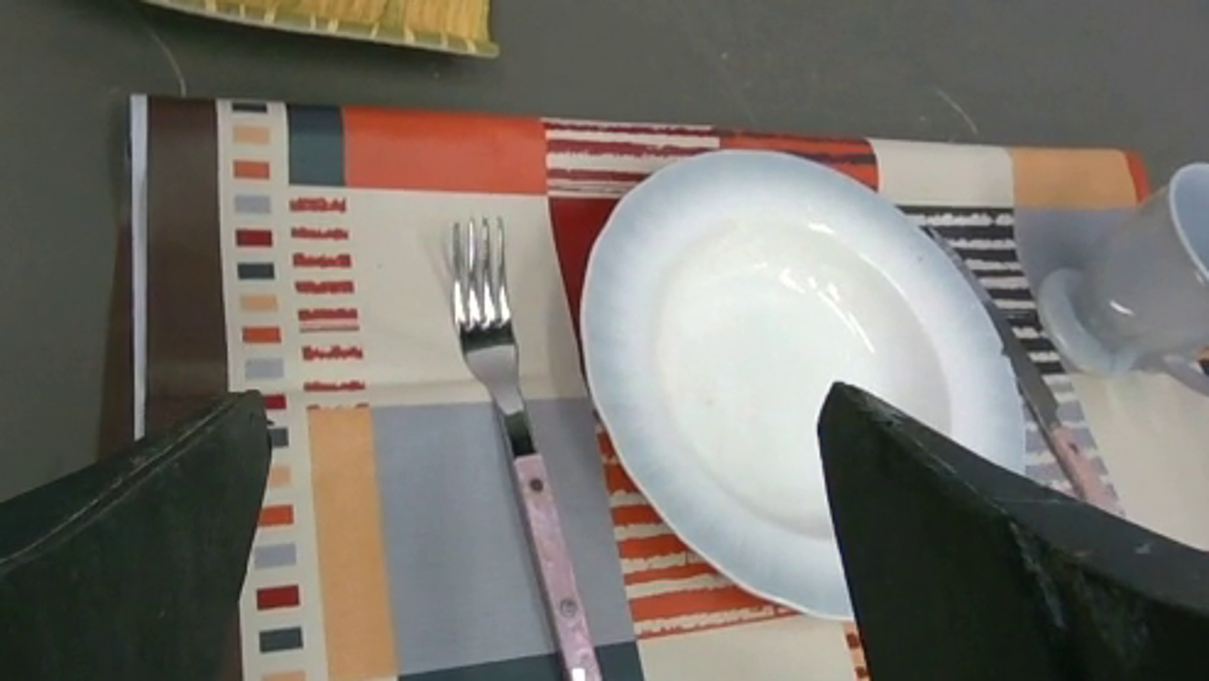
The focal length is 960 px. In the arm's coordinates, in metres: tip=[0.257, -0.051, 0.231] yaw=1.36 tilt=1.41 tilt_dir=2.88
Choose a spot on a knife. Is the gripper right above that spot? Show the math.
Knife: pixel (1078, 461)
Going straight down, the gripper lands at: (339, 650)
Error right in the image: about 0.350 m
Error up in the image: about 0.109 m
Image right, in the arm's axes = (cos(yaw), sin(yaw)) = (cos(1.36), sin(1.36)) = (0.209, 0.978)
Image up, in the arm's axes = (-sin(yaw), cos(yaw)) = (-0.978, 0.209)
Move = error right * image right + error up * image up = 0.350 * (0.209, 0.978) + 0.109 * (-0.978, 0.209) = (-0.033, 0.365) m
New position = tip + move = (0.257, -0.051) + (-0.033, 0.365) = (0.224, 0.314) m
Distance to move = sqrt((-0.033)^2 + 0.365^2) = 0.366 m
Lined up (within 0.02 m)? 0.366 >= 0.02, so no
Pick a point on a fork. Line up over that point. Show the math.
Fork: pixel (480, 300)
Going straight down, the gripper lands at: (339, 650)
Error right in the image: about 0.042 m
Error up in the image: about 0.139 m
Image right, in the arm's axes = (cos(yaw), sin(yaw)) = (cos(1.36), sin(1.36)) = (0.209, 0.978)
Image up, in the arm's axes = (-sin(yaw), cos(yaw)) = (-0.978, 0.209)
Move = error right * image right + error up * image up = 0.042 * (0.209, 0.978) + 0.139 * (-0.978, 0.209) = (-0.127, 0.070) m
New position = tip + move = (0.257, -0.051) + (-0.127, 0.070) = (0.130, 0.019) m
Distance to move = sqrt((-0.127)^2 + 0.070^2) = 0.145 m
Lined up before the move (within 0.02 m)? 0.145 >= 0.02, so no
